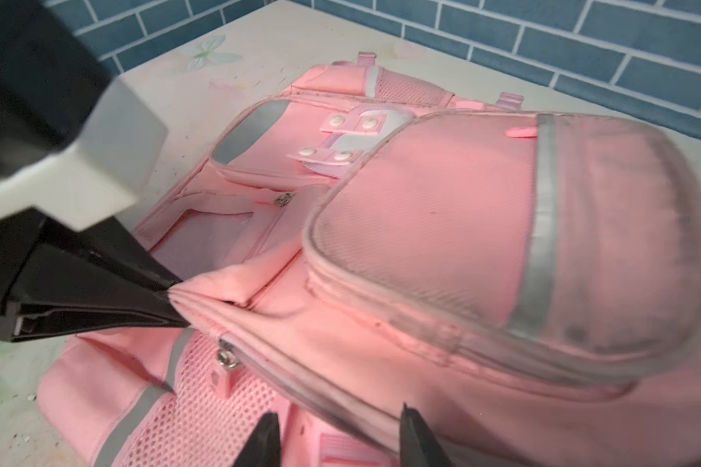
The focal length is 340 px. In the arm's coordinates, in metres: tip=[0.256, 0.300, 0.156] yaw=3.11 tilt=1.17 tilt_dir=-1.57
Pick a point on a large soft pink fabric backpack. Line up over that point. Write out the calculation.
Large soft pink fabric backpack: pixel (480, 263)
Where the gripper would land: (340, 463)
Offset right in the picture ~ 0.062 m
Offset up in the picture ~ 0.060 m
Picture right, in the arm's axes = (cos(yaw), sin(yaw)) = (cos(3.11), sin(3.11)) = (-1.000, 0.032)
Picture up, in the arm's axes = (-sin(yaw), cos(yaw)) = (-0.032, -1.000)
Move = offset right * picture right + offset up * picture up = 0.062 * (-1.000, 0.032) + 0.060 * (-0.032, -1.000) = (-0.064, -0.058) m
Target = tip + move = (0.256, 0.300) + (-0.064, -0.058) = (0.192, 0.242) m
Length of the move = sqrt((-0.064)**2 + (-0.058)**2) = 0.086 m
Lined up already (within 0.02 m)? 0.086 >= 0.02, so no
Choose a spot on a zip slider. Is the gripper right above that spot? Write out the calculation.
Zip slider: pixel (224, 371)
Where the gripper would land: (340, 463)
Offset right in the picture ~ -0.054 m
Offset up in the picture ~ 0.034 m
Picture right, in the arm's axes = (cos(yaw), sin(yaw)) = (cos(3.11), sin(3.11)) = (-1.000, 0.032)
Picture up, in the arm's axes = (-sin(yaw), cos(yaw)) = (-0.032, -1.000)
Move = offset right * picture right + offset up * picture up = -0.054 * (-1.000, 0.032) + 0.034 * (-0.032, -1.000) = (0.053, -0.036) m
Target = tip + move = (0.256, 0.300) + (0.053, -0.036) = (0.309, 0.264) m
Length of the move = sqrt(0.053**2 + (-0.036)**2) = 0.064 m
Lined up (within 0.02 m)? 0.064 >= 0.02, so no
